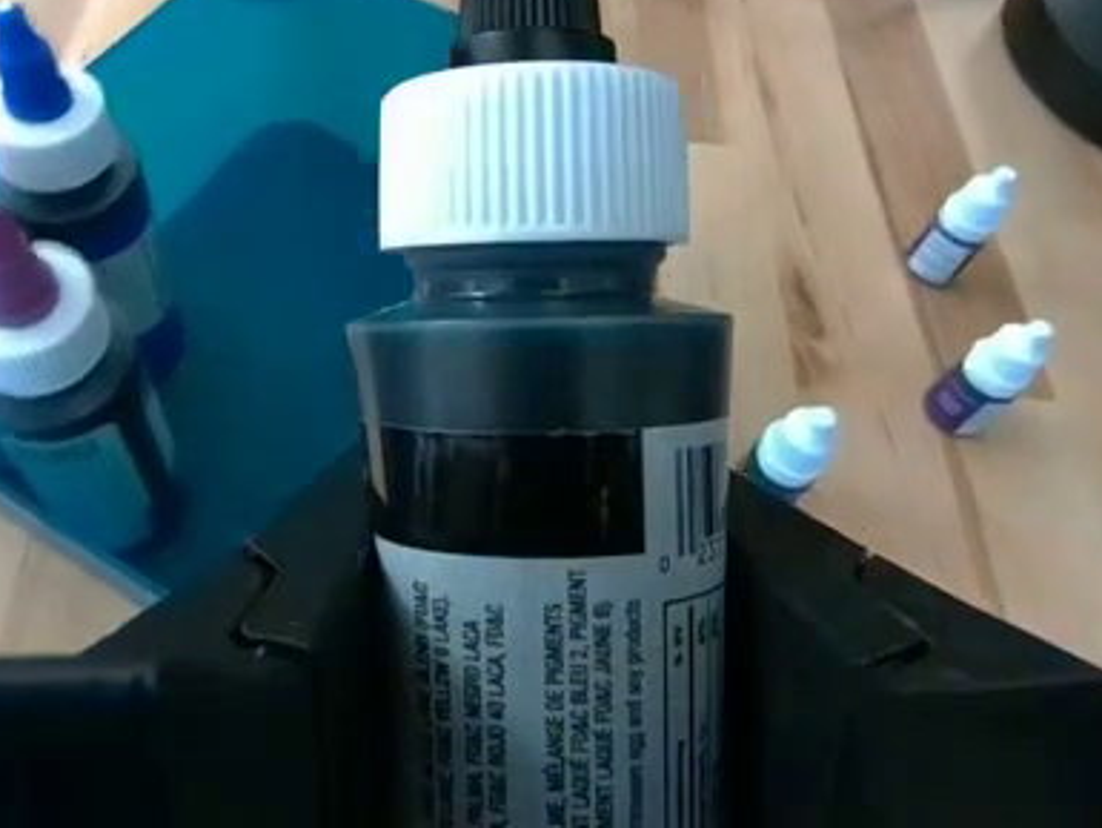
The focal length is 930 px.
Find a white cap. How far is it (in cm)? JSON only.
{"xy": [533, 153], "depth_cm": 7.1}
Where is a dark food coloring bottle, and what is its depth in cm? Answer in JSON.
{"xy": [536, 442], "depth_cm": 6.8}
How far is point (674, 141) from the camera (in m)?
0.077
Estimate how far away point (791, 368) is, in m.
0.300
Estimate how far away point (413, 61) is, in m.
0.296
